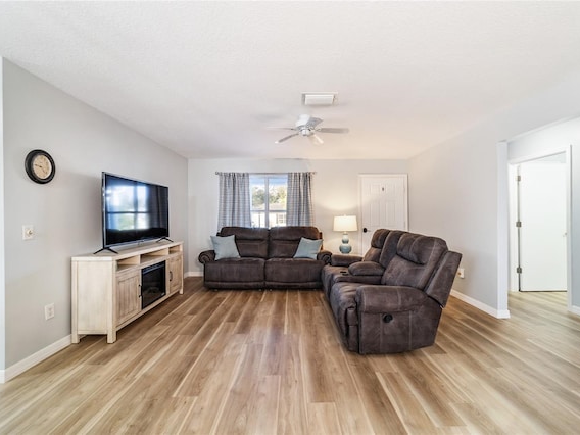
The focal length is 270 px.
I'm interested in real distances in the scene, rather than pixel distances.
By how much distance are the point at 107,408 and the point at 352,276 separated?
250 cm

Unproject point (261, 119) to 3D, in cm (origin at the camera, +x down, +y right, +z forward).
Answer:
(-118, -33, 330)

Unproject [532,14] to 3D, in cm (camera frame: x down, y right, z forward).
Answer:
(-119, 143, 154)

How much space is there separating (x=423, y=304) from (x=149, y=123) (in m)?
3.72

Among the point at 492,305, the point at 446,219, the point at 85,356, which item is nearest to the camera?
the point at 85,356

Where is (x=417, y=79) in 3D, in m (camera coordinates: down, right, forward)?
(-1.18, 1.09, 2.27)

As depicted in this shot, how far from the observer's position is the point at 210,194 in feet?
18.5

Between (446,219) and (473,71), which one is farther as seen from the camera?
(446,219)

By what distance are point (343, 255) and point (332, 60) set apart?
290cm

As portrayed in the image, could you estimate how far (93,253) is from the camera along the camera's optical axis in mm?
2966

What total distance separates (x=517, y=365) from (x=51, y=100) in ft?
15.1

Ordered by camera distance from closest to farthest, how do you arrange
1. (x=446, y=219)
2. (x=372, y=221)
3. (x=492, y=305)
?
1. (x=492, y=305)
2. (x=446, y=219)
3. (x=372, y=221)

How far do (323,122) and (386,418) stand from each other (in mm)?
2935

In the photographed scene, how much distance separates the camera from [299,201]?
5484mm

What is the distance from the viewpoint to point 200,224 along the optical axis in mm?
5632

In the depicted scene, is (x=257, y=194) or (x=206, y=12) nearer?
(x=206, y=12)

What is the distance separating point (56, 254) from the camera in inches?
100

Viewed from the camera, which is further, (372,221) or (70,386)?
(372,221)

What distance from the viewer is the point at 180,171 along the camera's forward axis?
17.3 feet

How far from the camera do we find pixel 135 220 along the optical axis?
11.2ft

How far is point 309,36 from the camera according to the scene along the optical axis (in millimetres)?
1751

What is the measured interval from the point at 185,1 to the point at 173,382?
96.5 inches

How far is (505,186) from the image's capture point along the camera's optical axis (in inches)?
123
